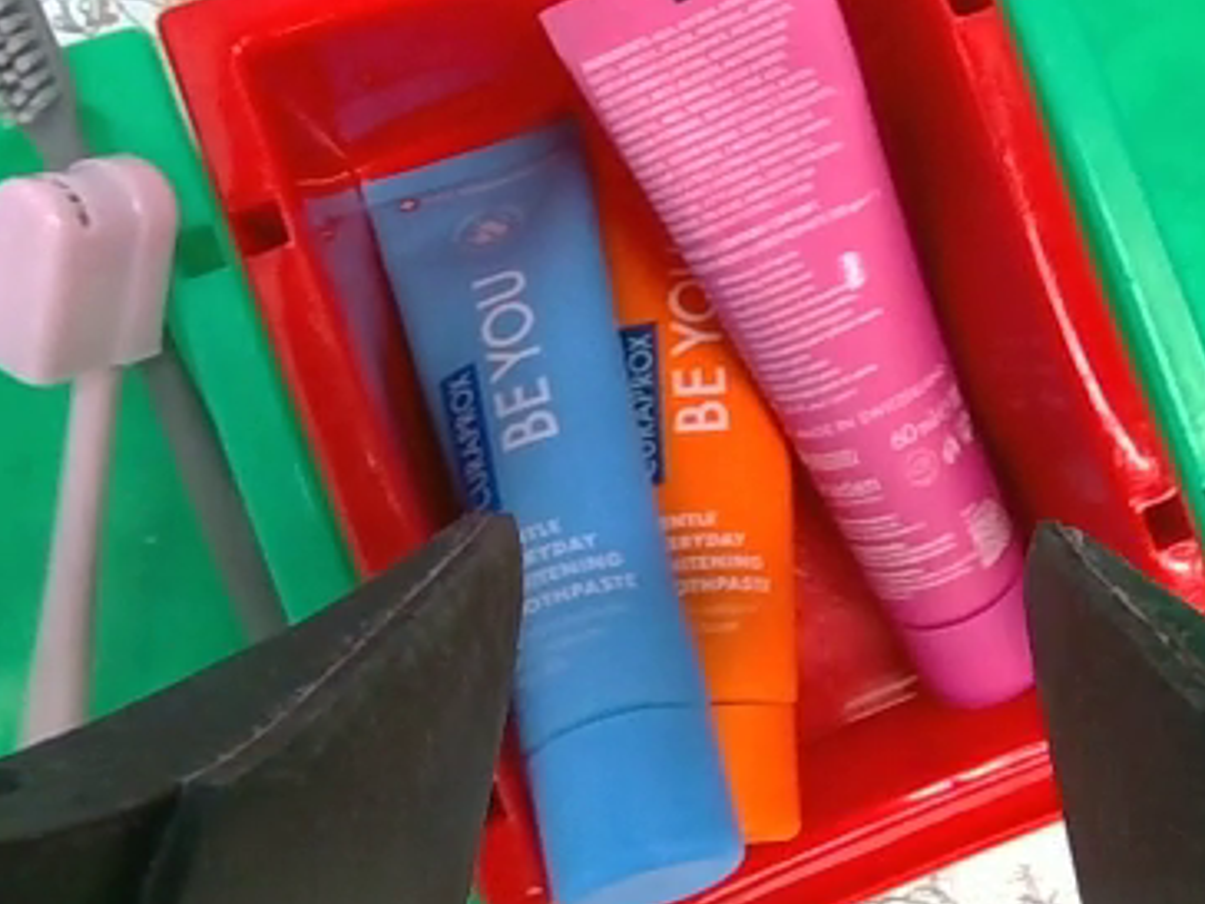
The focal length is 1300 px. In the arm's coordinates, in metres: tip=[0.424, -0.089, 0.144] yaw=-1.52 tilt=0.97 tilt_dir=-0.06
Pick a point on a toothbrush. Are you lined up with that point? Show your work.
Toothbrush: at (67, 253)
Where the gripper would land if lowered straight down: (709, 537)
Error right in the image ~ -0.088 m
Error up in the image ~ 0.037 m
Image right, in the arm's axes = (cos(yaw), sin(yaw)) = (cos(-1.52), sin(-1.52)) = (0.051, -0.999)
Image up, in the arm's axes = (-sin(yaw), cos(yaw)) = (0.999, 0.051)
Move = error right * image right + error up * image up = -0.088 * (0.051, -0.999) + 0.037 * (0.999, 0.051) = (0.032, 0.090) m
New position = tip + move = (0.424, -0.089) + (0.032, 0.090) = (0.456, 0.001) m
Length of the move = sqrt(0.032**2 + 0.090**2) = 0.096 m
Lined up (within 0.02 m)? 0.096 >= 0.02, so no
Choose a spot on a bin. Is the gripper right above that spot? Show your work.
Bin: at (382, 87)
Where the gripper would land if lowered straight down: (709, 537)
Error right in the image ~ -0.057 m
Error up in the image ~ 0.076 m
Image right, in the arm's axes = (cos(yaw), sin(yaw)) = (cos(-1.52), sin(-1.52)) = (0.051, -0.999)
Image up, in the arm's axes = (-sin(yaw), cos(yaw)) = (0.999, 0.051)
Move = error right * image right + error up * image up = -0.057 * (0.051, -0.999) + 0.076 * (0.999, 0.051) = (0.073, 0.061) m
New position = tip + move = (0.424, -0.089) + (0.073, 0.061) = (0.497, -0.028) m
Length of the move = sqrt(0.073**2 + 0.061**2) = 0.095 m
Lined up (within 0.02 m)? 0.095 >= 0.02, so no
